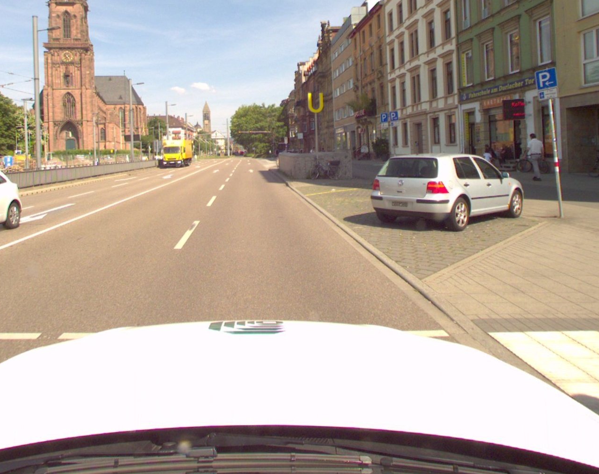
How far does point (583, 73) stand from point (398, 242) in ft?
53.8

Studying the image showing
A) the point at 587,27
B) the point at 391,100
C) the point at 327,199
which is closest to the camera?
the point at 327,199

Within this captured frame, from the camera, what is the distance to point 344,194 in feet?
51.5

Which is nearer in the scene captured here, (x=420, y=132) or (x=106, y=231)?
(x=106, y=231)

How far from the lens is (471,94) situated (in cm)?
2776

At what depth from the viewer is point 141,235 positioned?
8.31 metres

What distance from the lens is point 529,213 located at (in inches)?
440

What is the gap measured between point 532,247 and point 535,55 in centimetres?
1847

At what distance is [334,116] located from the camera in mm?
68382

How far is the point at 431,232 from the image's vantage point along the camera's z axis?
28.4ft

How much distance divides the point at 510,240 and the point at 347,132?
55.2 m

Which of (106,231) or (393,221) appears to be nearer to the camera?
(106,231)

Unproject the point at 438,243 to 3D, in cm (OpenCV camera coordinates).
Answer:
(214, 4, 770)

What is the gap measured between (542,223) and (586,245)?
2.18m

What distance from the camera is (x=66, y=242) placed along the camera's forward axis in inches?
295

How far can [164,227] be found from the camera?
9235 mm

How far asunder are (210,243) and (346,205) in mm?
5865

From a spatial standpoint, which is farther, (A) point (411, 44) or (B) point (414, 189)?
(A) point (411, 44)

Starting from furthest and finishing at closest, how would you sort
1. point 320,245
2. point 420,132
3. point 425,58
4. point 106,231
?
1. point 420,132
2. point 425,58
3. point 106,231
4. point 320,245

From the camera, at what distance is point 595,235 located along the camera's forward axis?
27.6 ft

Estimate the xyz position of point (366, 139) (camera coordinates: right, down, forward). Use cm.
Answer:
(731, -1091, 5194)

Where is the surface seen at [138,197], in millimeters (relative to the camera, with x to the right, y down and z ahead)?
(-5667, -1323, 15419)

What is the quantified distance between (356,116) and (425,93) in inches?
671
